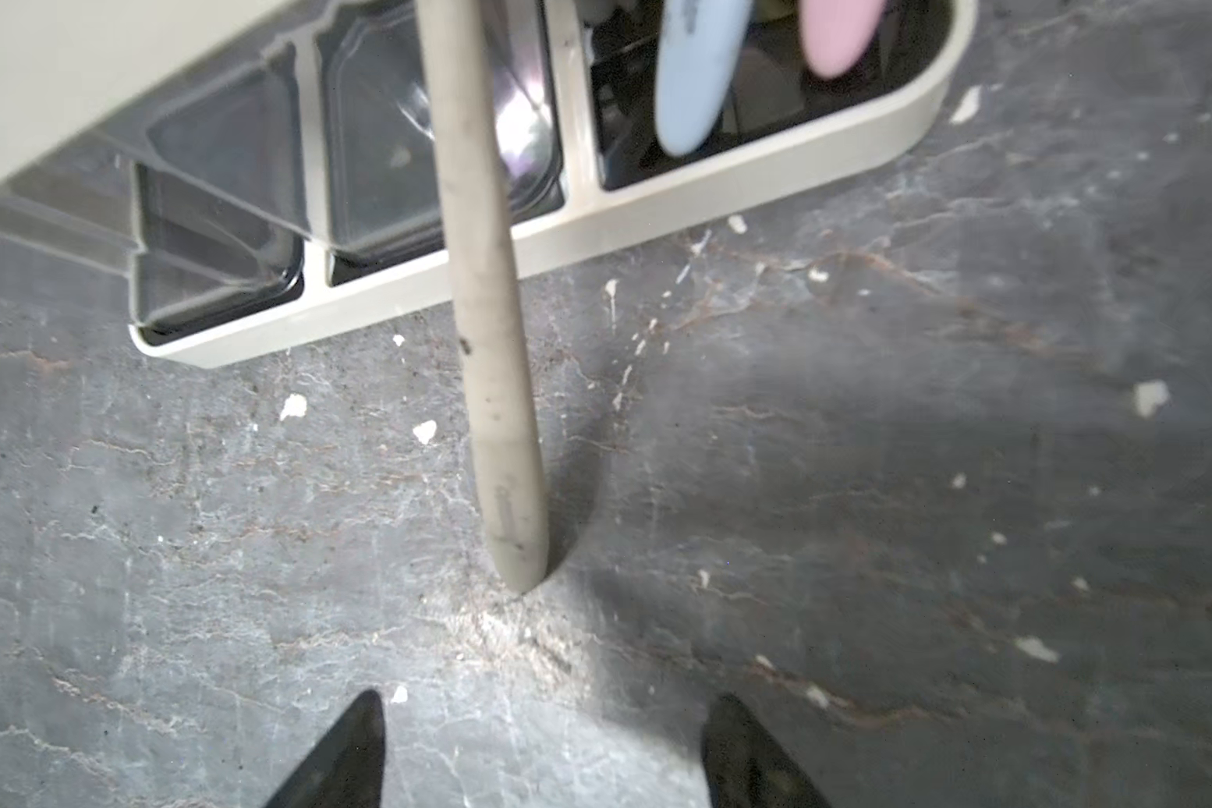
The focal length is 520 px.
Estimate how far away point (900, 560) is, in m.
0.11
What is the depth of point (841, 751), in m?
0.11
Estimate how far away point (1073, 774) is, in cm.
9.7
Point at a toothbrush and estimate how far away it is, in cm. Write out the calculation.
Pixel: (698, 94)
Opposite edges: (660, 37), (737, 56)
Span in pixels = sqrt((737 - 660)**2 + (56 - 37)**2) = 79 px
True span ~ 1.3 cm
Depth = focal length * true span / span in pixels = 520 * 1.3 / 79 = 8.6 cm
